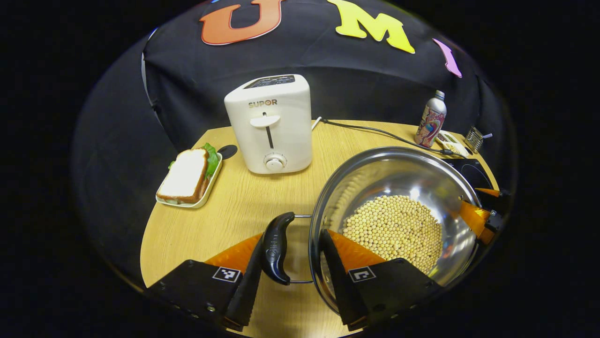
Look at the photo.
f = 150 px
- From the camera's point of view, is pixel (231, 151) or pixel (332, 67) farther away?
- pixel (332, 67)
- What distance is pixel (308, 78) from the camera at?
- 0.390 m
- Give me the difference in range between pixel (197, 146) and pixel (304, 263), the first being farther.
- 0.189 m
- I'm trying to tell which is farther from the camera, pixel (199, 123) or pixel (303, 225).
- pixel (199, 123)
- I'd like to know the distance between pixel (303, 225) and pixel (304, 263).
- 0.059 m
